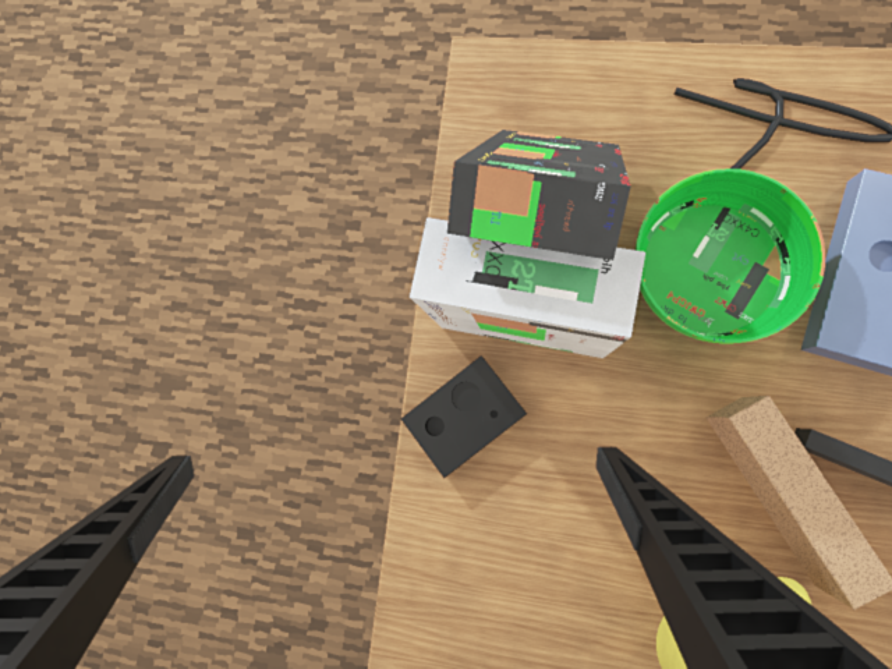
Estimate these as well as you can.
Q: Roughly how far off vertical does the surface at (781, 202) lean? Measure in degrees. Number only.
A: 9
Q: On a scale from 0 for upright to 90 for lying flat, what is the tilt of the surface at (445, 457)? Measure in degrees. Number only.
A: 90
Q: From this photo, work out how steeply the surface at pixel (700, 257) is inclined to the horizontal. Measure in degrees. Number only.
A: 0
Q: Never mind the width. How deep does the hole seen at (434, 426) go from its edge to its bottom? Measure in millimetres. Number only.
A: 9
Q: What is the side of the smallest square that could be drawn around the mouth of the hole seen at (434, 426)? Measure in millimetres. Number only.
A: 15
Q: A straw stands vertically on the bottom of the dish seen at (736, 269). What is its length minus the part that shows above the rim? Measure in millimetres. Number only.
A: 41
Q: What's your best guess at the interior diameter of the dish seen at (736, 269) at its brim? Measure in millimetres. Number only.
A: 120
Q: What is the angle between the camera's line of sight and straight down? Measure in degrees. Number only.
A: 11
